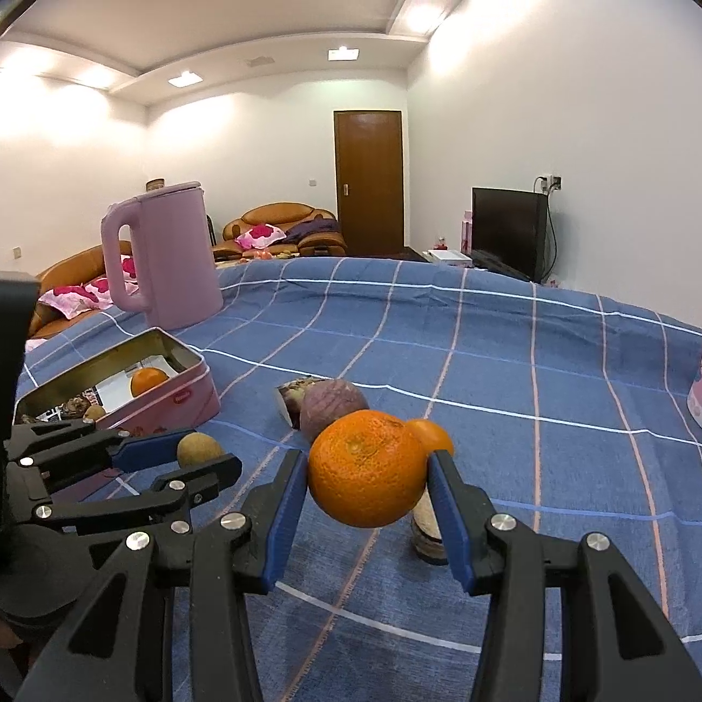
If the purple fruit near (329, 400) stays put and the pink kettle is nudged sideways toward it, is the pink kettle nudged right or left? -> right
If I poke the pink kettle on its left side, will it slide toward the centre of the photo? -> yes
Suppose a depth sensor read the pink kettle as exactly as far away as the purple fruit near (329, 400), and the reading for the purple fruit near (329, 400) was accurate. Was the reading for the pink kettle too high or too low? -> too low
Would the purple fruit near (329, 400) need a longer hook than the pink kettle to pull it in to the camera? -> no
